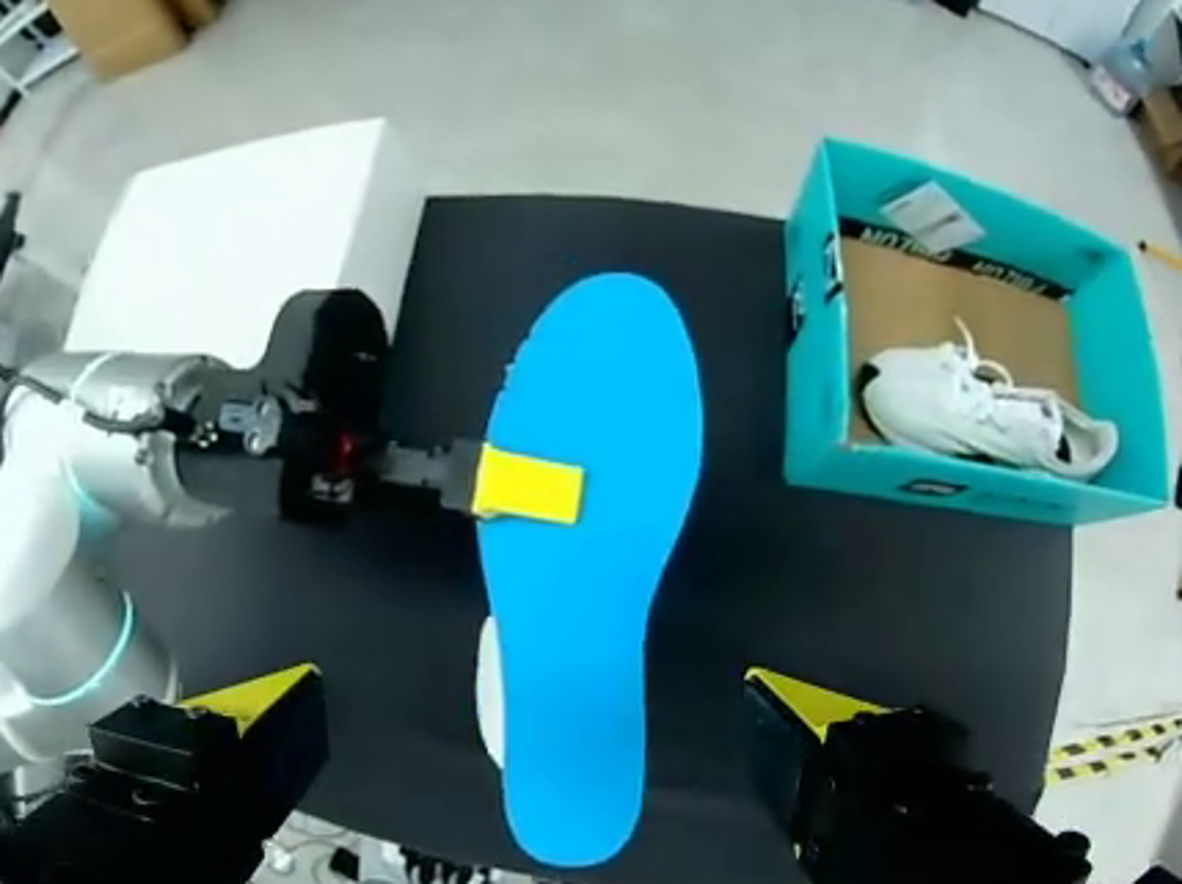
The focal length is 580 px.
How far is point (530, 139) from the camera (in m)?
1.521
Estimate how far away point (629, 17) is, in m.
1.586
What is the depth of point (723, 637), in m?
0.493
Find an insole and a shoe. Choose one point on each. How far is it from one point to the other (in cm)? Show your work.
Insole: pixel (602, 395), depth ≈ 23.6 cm
Shoe: pixel (938, 400), depth ≈ 42.9 cm
Gap across the image ≈ 33.6 cm
Depth gap = 42.9 − 23.6 = 19.3 cm
Straight-line distance = √(gap across the image² + depth gap²) = √(33.6² + 19.3²) = 38.7 cm
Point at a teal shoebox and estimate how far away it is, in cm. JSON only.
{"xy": [938, 243], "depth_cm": 48.4}
